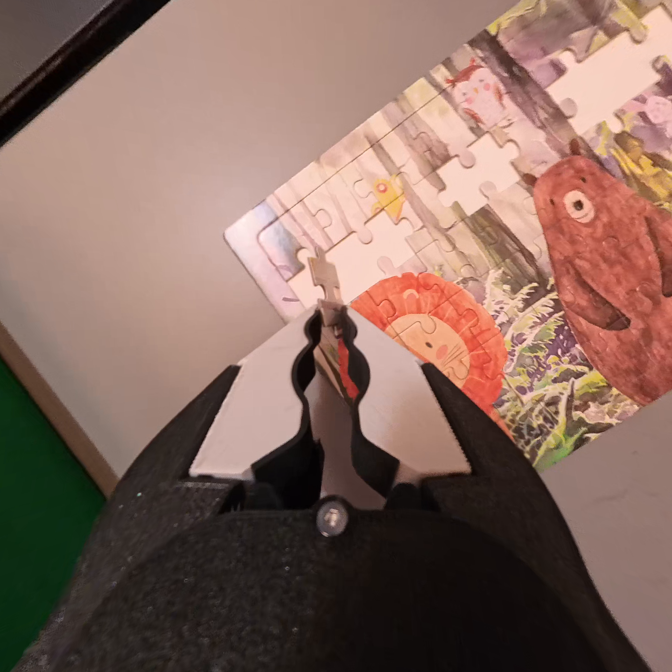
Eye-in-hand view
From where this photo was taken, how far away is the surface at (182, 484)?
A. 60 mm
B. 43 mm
A.
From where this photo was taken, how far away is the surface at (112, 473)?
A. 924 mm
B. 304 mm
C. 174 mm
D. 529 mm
C.
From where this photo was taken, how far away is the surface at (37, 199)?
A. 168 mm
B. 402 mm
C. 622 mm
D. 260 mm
A.
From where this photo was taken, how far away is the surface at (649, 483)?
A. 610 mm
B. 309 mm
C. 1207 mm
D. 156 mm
D.
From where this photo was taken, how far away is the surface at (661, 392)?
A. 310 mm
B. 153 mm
B.
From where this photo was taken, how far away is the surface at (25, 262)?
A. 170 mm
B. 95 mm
A.
